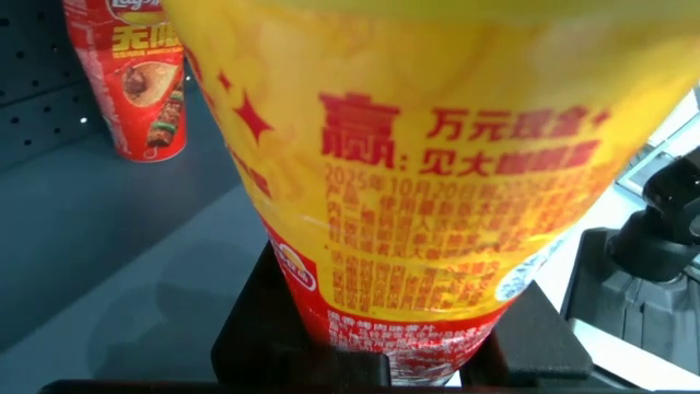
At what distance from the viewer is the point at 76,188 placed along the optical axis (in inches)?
12.13

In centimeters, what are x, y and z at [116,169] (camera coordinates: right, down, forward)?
(-21.7, -2.9, 33.4)

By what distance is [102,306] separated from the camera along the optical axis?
25.0 cm

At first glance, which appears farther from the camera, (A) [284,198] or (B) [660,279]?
(B) [660,279]

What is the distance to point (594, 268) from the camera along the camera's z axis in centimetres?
51.2

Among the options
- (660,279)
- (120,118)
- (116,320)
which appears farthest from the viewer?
(660,279)

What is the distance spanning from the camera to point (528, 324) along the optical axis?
0.076 m

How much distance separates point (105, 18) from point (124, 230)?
159 millimetres

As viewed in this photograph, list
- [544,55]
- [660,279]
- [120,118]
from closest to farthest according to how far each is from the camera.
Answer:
[544,55] < [120,118] < [660,279]

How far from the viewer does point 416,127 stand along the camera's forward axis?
3.5cm

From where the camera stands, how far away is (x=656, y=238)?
441 millimetres

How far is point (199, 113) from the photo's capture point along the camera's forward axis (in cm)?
42.5

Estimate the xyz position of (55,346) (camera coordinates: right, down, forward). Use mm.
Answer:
(-187, 93, 227)

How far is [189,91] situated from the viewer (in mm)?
444

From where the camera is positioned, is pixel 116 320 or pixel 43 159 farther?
pixel 43 159

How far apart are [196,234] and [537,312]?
292mm

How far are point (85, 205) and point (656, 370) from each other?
0.598 metres

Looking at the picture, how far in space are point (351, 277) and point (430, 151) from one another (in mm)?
25

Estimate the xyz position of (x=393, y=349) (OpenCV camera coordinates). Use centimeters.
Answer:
(0.8, 2.8, 6.8)

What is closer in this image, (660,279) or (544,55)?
(544,55)

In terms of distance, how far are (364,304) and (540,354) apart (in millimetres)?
39

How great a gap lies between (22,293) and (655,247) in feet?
2.081

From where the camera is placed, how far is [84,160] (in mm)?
330
